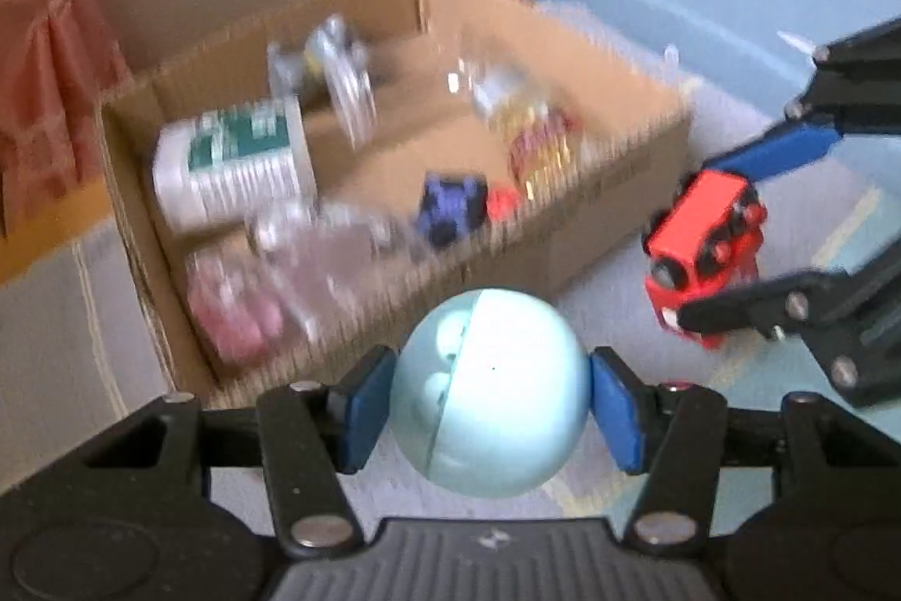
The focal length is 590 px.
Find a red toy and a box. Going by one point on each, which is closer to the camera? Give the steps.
Red toy: at (702, 243), depth ≈ 18.7 cm
Box: at (419, 6), depth ≈ 42.5 cm
Comparison: 18.7 < 42.5
Answer: red toy
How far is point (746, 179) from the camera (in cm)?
20.0
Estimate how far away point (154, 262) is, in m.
0.244
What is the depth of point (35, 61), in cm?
58.0
